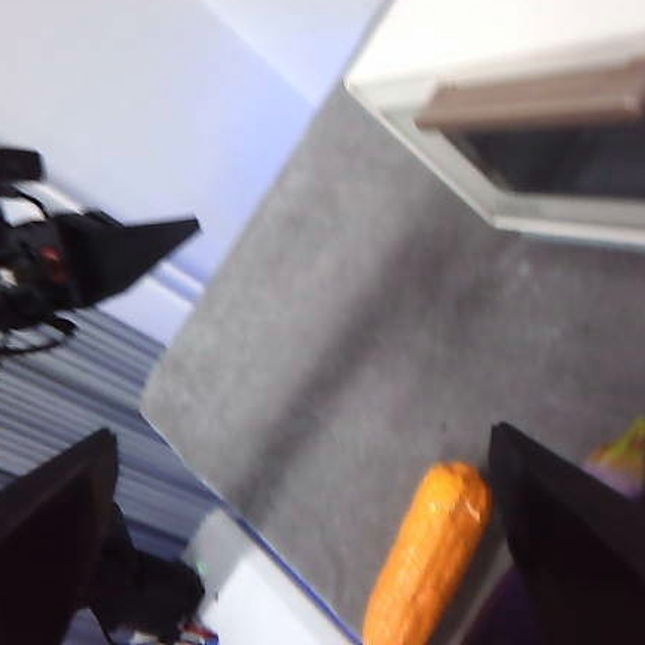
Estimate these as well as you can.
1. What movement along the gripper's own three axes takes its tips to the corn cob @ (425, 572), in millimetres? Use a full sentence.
The fingertips will meet the corn cob @ (425, 572) after a gripper-frame move of 72 mm right, 228 mm down and 203 mm forward.
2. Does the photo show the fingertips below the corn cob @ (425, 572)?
No.
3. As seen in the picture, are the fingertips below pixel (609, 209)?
Yes.
